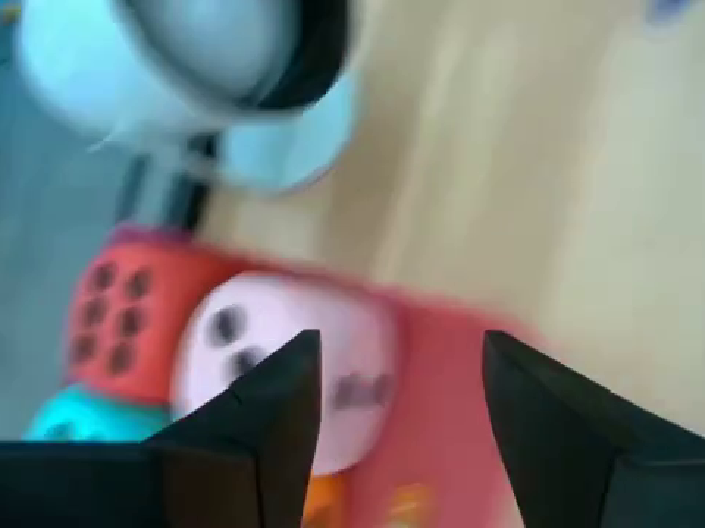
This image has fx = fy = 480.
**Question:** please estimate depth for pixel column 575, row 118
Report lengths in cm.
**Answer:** 25.0 centimeters

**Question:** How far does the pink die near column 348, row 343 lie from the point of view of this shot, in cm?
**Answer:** 22.7 centimeters

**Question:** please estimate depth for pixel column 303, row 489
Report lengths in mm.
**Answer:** 86 millimeters

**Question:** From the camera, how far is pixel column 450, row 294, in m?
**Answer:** 0.258 meters

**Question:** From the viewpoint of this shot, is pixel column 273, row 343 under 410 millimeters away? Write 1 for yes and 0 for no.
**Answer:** 1

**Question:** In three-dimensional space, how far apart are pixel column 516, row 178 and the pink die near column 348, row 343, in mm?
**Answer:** 127 millimeters

